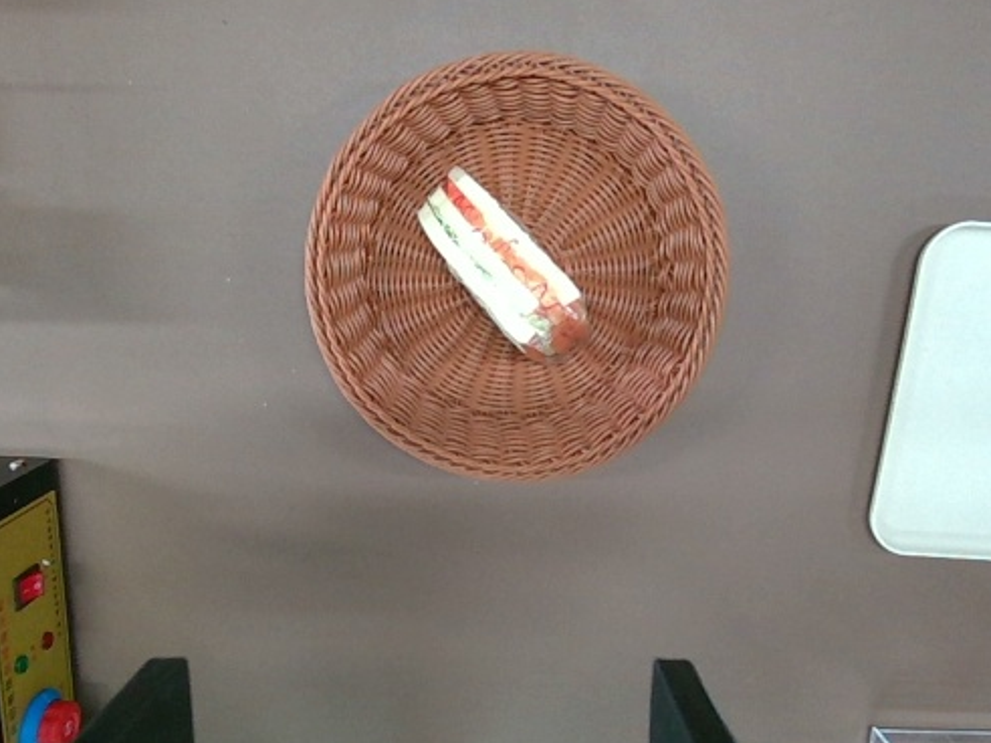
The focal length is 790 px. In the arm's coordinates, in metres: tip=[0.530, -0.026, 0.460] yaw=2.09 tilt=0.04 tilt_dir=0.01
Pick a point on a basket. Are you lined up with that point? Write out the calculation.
Basket: at (382, 330)
Where the gripper would land: (478, 372)
Error right in the image ≈ -0.072 m
Error up in the image ≈ 0.033 m
Image right, in the arm's axes = (cos(yaw), sin(yaw)) = (cos(2.09), sin(2.09)) = (-0.496, 0.868)
Image up, in the arm's axes = (-sin(yaw), cos(yaw)) = (-0.868, -0.496)
Move = error right × image right + error up × image up = -0.072 × (-0.496, 0.868) + 0.033 × (-0.868, -0.496) = (0.007, -0.079) m
Target = tip + move = (0.530, -0.026) + (0.007, -0.079) = (0.537, -0.105) m
Distance to move = √(0.007² + (-0.079)²) = 0.079 m
Lined up (within 0.02 m)? 0.079 ≥ 0.02, so no
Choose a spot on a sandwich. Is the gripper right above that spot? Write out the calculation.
Sandwich: at (501, 265)
Where the gripper would land: (478, 372)
Error right in the image ≈ 0.017 m
Error up in the image ≈ 0.081 m
Image right, in the arm's axes = (cos(yaw), sin(yaw)) = (cos(2.09), sin(2.09)) = (-0.496, 0.868)
Image up, in the arm's axes = (-sin(yaw), cos(yaw)) = (-0.868, -0.496)
Move = error right × image right + error up × image up = 0.017 × (-0.496, 0.868) + 0.081 × (-0.868, -0.496) = (-0.079, -0.025) m
Target = tip + move = (0.530, -0.026) + (-0.079, -0.025) = (0.451, -0.051) m
Distance to move = √((-0.079)² + (-0.025)²) = 0.083 m
Lined up (within 0.02 m)? 0.083 ≥ 0.02, so no
